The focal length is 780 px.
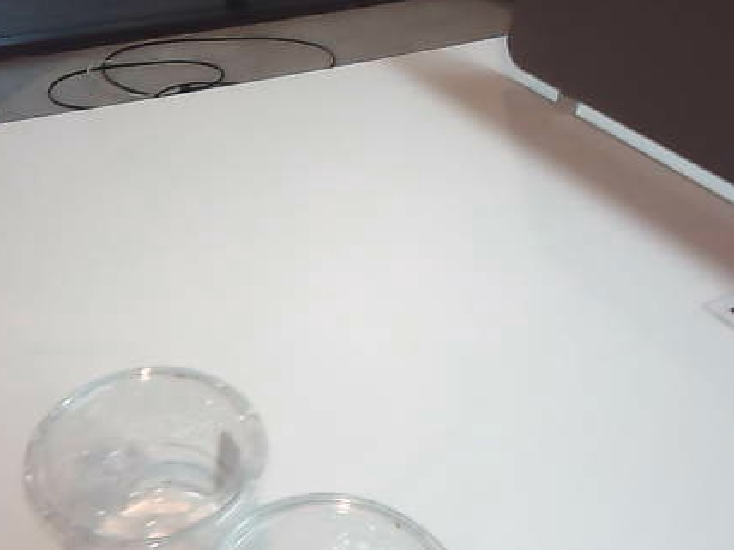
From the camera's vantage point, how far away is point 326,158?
0.75 meters

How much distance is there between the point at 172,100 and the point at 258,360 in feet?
1.36

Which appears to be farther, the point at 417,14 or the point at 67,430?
the point at 417,14

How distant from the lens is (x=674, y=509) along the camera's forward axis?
1.472 ft

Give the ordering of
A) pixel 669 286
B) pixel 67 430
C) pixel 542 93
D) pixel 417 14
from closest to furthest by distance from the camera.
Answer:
pixel 67 430 < pixel 669 286 < pixel 542 93 < pixel 417 14

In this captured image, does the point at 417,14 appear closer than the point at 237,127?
No

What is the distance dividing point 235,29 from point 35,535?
2.76 metres

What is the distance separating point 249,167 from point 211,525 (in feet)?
1.57

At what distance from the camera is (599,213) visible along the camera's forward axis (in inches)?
27.97

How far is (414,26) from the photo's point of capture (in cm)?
308.3

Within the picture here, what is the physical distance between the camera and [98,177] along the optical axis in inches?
26.95

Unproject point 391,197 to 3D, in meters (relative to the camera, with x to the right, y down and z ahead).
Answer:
(0.022, -0.069, 0.702)

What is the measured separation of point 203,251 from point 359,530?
38.1 cm

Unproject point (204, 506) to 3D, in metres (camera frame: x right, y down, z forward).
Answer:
(-0.064, 0.091, 0.300)

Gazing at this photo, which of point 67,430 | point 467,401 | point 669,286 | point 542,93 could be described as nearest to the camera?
point 67,430

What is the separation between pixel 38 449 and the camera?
1.004 feet

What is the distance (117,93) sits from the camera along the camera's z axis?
7.964 ft

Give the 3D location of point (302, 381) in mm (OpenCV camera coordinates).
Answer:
(-42, 69, 503)

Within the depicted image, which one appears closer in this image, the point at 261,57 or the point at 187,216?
the point at 187,216

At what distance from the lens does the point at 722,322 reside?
23.45 inches

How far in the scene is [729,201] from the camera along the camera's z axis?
0.75 metres

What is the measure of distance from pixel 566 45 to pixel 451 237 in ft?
1.00

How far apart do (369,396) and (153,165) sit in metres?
0.34
